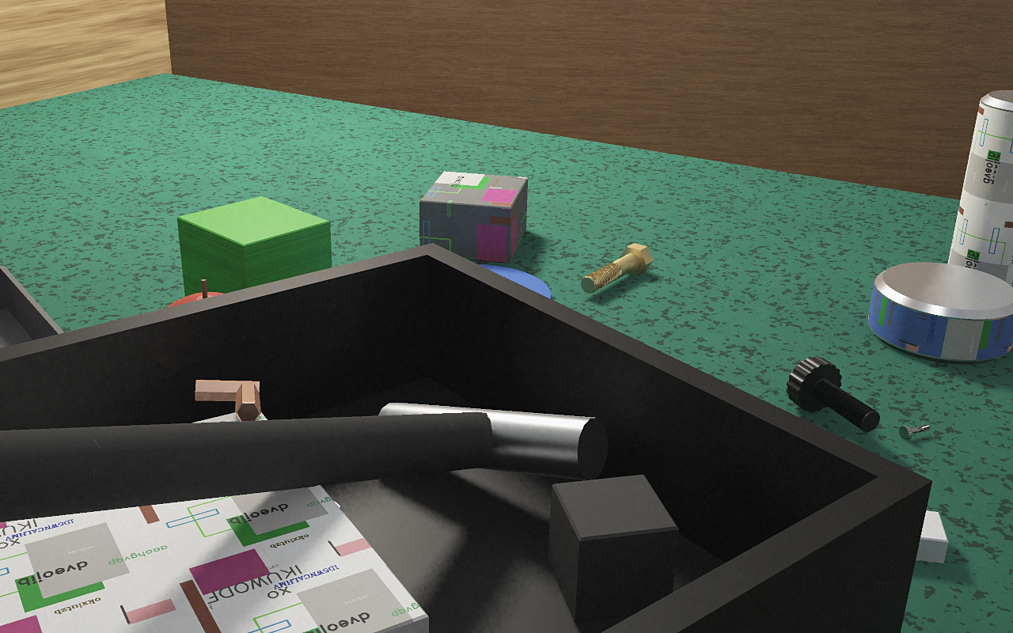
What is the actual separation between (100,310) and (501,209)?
272 mm

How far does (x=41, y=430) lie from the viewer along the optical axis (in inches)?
12.22

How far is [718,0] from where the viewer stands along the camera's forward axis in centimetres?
284.3

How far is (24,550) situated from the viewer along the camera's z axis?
36.0 cm

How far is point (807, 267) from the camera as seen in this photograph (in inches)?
30.93

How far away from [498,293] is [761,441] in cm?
16.3

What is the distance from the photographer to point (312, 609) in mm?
336

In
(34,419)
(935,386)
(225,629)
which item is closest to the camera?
(225,629)

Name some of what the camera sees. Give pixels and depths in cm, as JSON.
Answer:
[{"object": "can", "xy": [942, 312], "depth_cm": 63.3}, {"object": "box", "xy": [250, 245], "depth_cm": 64.0}]

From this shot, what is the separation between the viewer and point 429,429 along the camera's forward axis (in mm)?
444

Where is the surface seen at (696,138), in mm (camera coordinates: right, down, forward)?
(517, -487, 2990)

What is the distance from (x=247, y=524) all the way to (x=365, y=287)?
203 millimetres

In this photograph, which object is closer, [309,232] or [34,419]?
[34,419]

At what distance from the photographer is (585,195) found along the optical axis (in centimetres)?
93.1

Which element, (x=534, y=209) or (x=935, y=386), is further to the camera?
(x=534, y=209)

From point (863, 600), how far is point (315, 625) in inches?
7.42

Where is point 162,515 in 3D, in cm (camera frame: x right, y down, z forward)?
(-11.9, 6.9, 38.0)

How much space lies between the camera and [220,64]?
115.77 inches
